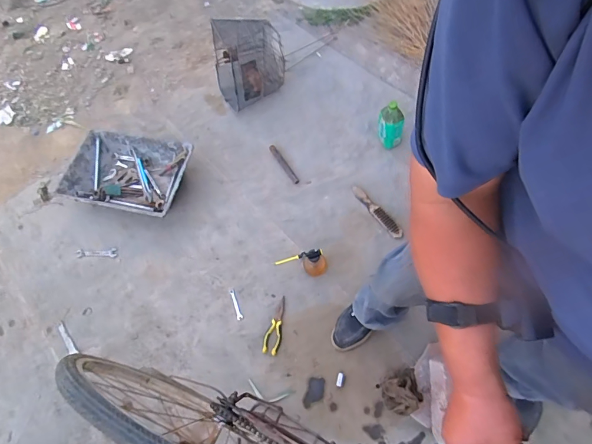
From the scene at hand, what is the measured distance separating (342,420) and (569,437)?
62.8 centimetres

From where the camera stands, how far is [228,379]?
1.196 m

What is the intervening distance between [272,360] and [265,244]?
0.396 meters

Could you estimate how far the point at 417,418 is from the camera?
106.0cm

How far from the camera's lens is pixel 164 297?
1309 mm

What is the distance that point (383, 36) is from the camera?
1650 mm

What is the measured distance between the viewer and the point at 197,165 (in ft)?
5.048

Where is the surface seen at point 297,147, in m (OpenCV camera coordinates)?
(0.008, -0.303, 1.523)

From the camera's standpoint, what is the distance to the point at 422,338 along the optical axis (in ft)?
3.918

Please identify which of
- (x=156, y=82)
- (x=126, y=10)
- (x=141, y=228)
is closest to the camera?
(x=141, y=228)

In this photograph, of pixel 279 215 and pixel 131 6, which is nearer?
pixel 279 215

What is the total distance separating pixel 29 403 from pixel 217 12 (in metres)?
1.856

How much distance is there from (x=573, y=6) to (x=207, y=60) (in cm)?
186.4

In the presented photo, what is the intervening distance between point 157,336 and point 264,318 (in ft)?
1.190

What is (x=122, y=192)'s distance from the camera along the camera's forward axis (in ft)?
4.901

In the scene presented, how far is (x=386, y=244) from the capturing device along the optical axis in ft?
4.244

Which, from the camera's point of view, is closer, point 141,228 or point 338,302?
point 338,302

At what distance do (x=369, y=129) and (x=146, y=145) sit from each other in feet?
2.917

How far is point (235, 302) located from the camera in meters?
1.280

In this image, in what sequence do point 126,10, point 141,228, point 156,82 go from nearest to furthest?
point 141,228 < point 156,82 < point 126,10

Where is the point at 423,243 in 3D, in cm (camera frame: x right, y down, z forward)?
(12.5, 2.1, 36.6)

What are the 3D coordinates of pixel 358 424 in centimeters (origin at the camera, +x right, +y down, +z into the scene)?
(18.4, 59.4, 110.0)

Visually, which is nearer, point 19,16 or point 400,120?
point 400,120
